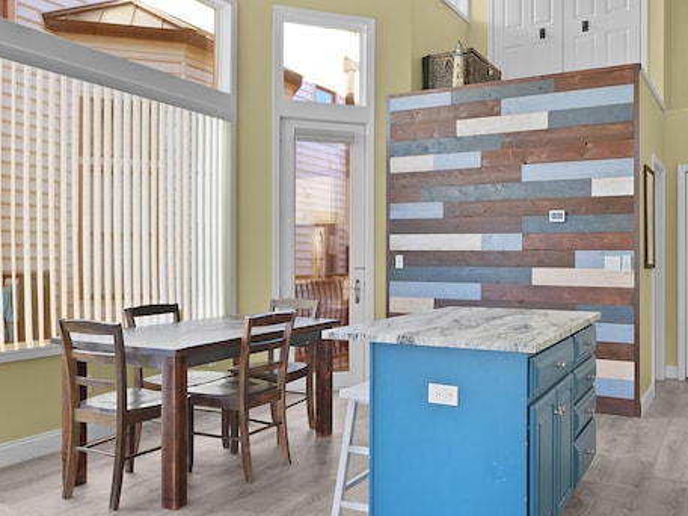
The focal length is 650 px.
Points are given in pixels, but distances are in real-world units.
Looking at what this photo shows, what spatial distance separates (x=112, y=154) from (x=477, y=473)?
10.6 feet

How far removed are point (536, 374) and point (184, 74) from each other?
3.71 metres

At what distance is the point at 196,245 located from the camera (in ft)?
16.4

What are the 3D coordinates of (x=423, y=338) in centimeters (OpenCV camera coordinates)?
(28, 28, 227)

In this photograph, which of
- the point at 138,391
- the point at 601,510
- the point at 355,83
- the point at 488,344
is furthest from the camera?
the point at 355,83

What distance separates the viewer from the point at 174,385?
299cm

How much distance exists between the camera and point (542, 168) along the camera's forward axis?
4.83 meters

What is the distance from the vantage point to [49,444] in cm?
398

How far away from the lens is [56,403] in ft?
13.2

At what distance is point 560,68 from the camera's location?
255 inches

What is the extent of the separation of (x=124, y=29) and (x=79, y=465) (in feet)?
9.19

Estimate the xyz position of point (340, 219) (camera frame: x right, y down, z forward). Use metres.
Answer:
(-0.03, -0.34, 5.68)

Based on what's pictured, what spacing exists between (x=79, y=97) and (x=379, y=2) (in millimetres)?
2735

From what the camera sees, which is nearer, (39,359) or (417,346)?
(417,346)

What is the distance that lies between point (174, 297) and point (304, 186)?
146 centimetres

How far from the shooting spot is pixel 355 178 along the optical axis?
18.7 ft

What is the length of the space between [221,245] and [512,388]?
3477 mm

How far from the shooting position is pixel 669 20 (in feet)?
20.8

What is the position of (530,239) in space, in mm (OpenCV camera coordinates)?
(1436, -146, 4892)

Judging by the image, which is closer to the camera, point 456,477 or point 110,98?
point 456,477

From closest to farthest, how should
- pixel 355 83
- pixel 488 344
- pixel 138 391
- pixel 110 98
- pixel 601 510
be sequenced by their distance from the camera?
pixel 488 344
pixel 601 510
pixel 138 391
pixel 110 98
pixel 355 83

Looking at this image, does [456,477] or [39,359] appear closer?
[456,477]

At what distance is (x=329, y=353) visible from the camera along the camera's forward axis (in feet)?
13.5
